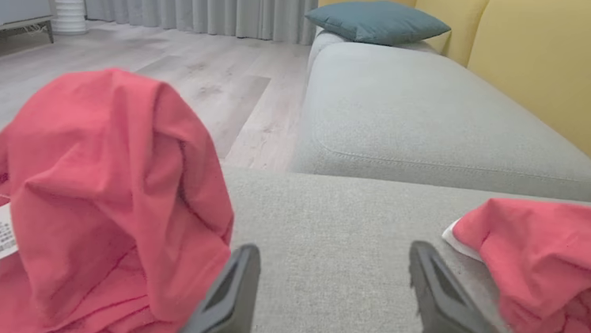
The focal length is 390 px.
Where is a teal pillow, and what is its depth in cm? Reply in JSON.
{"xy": [383, 23], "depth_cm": 155.5}
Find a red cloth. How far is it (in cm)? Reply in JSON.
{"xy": [101, 163], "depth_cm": 18.6}
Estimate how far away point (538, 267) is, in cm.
22.5
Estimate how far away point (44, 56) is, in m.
2.135
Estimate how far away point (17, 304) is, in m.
0.200
